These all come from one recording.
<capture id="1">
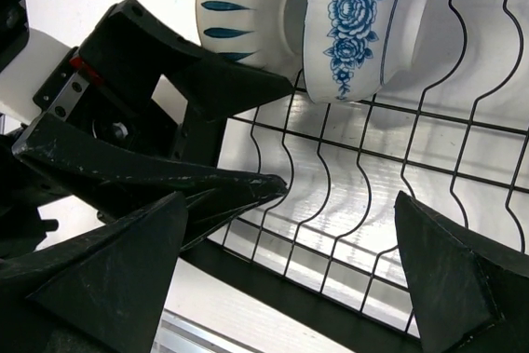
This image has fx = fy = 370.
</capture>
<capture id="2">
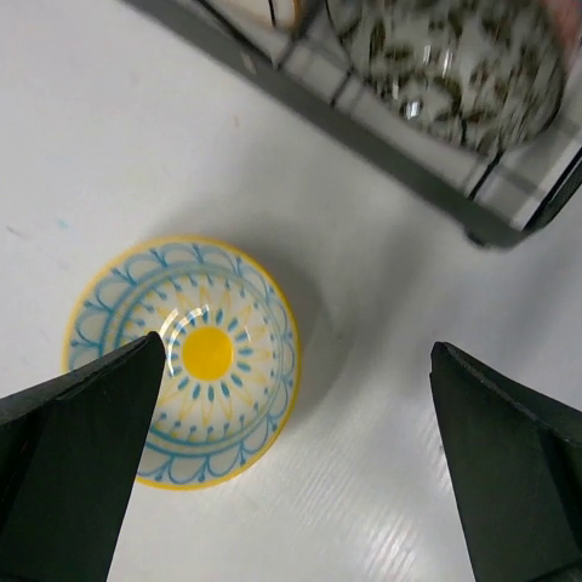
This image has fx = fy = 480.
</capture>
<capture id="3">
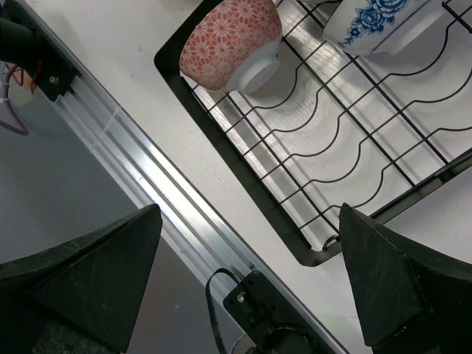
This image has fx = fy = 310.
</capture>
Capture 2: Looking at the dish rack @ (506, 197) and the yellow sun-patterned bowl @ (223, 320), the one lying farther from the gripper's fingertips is the dish rack.
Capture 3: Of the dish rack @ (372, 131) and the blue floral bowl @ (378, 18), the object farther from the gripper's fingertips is the dish rack.
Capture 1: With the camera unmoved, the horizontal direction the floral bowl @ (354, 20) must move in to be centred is left.
